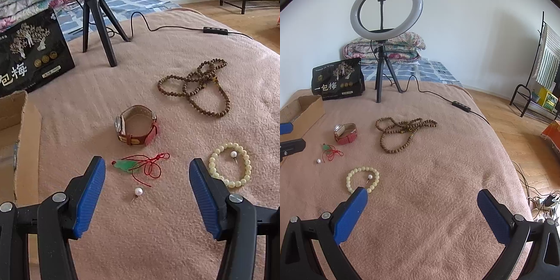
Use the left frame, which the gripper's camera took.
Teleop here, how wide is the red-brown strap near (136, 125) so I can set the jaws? Edge to edge, the red-brown strap near (136, 125) spans 5.5 cm.
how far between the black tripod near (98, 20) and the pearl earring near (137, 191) The straight-line distance between the black tripod near (98, 20) and the pearl earring near (137, 191) is 33.6 cm.
